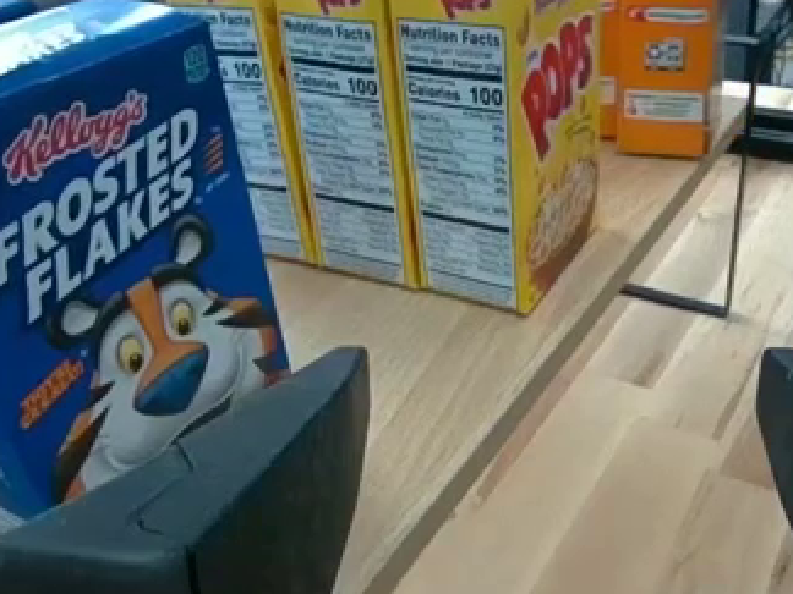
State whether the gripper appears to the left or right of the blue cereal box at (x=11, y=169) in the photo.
right
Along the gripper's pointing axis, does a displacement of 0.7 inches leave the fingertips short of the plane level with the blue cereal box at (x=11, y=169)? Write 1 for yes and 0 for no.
1
